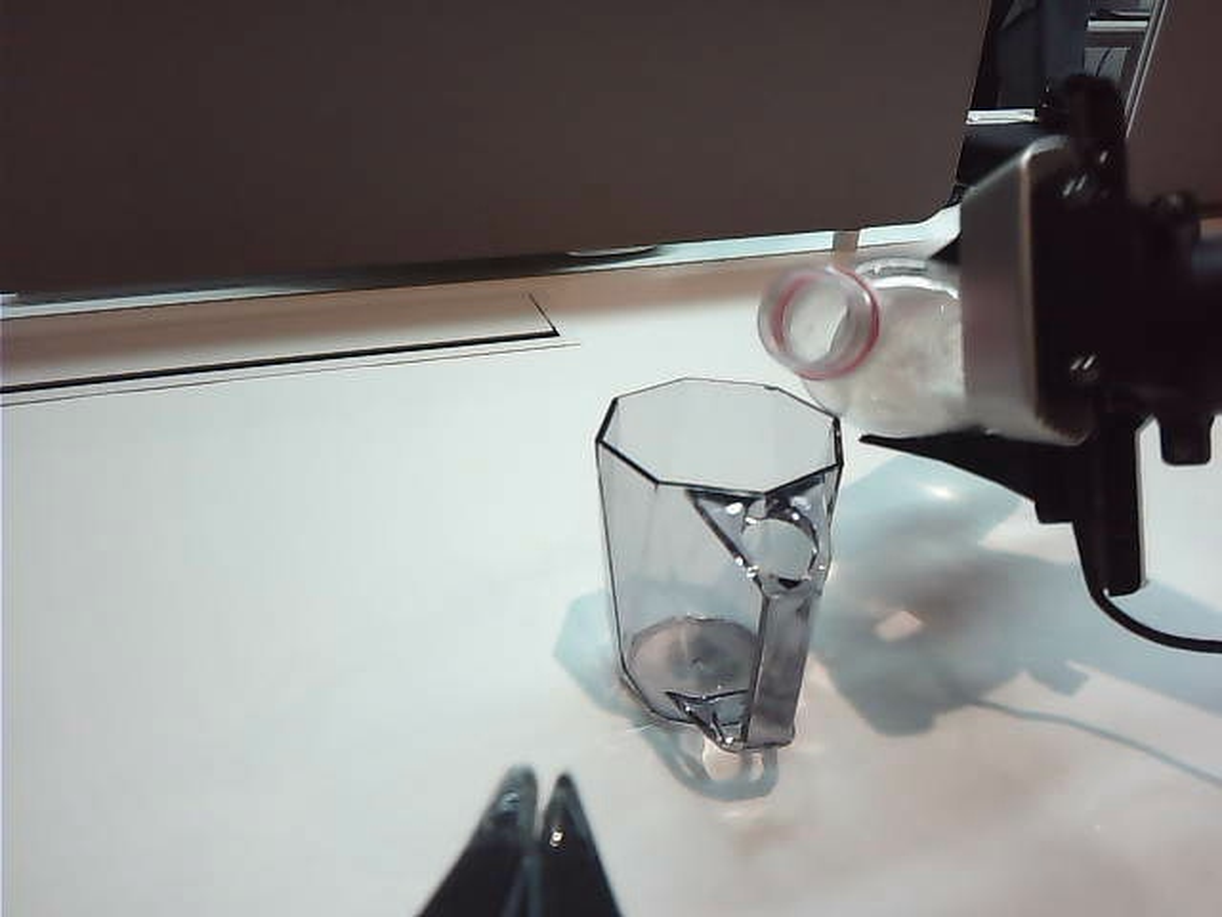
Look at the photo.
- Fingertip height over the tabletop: 154 mm.
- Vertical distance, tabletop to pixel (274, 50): 176 mm.
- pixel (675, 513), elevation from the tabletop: 95 mm.
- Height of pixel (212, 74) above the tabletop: 162 mm.
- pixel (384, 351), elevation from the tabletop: 0 mm.
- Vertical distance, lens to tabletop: 235 mm.
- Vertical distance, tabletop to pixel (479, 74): 159 mm.
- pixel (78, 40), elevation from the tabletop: 184 mm.
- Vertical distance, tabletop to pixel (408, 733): 0 mm.
